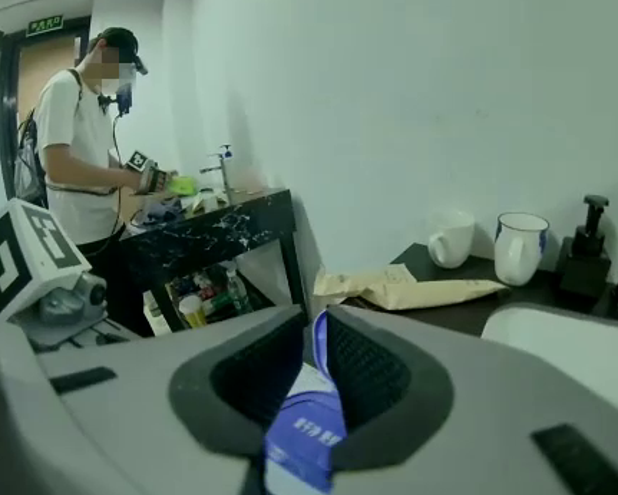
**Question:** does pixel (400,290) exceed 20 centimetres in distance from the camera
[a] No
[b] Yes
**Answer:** b

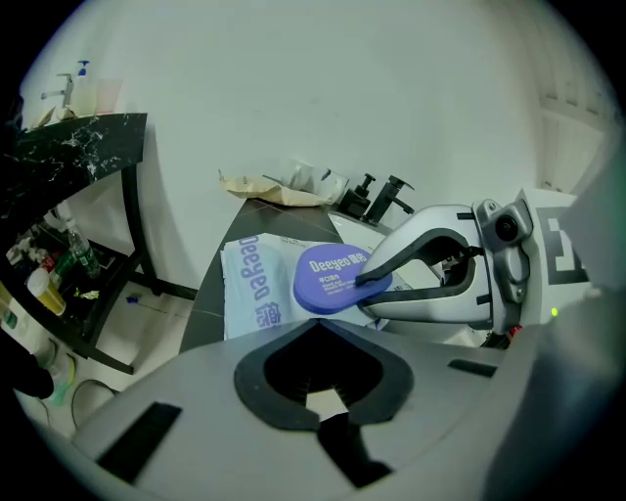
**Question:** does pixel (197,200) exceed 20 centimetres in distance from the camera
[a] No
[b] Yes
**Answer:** b

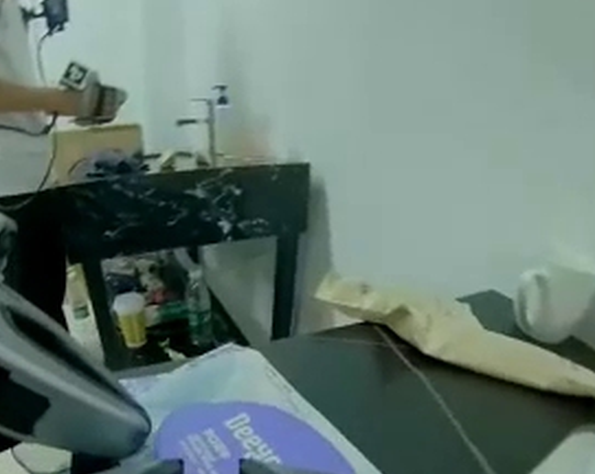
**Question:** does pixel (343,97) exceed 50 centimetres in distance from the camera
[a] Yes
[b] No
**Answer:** a

